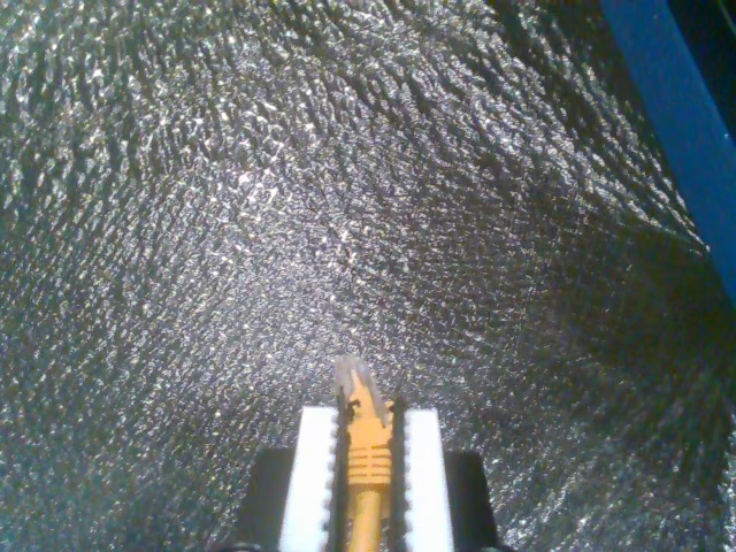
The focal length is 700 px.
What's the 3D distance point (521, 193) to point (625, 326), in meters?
I get 0.092 m.
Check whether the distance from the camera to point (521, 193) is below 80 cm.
yes
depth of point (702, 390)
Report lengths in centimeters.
It's roughly 37.6 cm from the lens.
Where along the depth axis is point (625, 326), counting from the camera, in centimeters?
Estimated at 38.3 cm.
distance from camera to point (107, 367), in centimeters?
Point (107, 367) sits about 35.2 cm away.
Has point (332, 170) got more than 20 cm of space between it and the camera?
yes
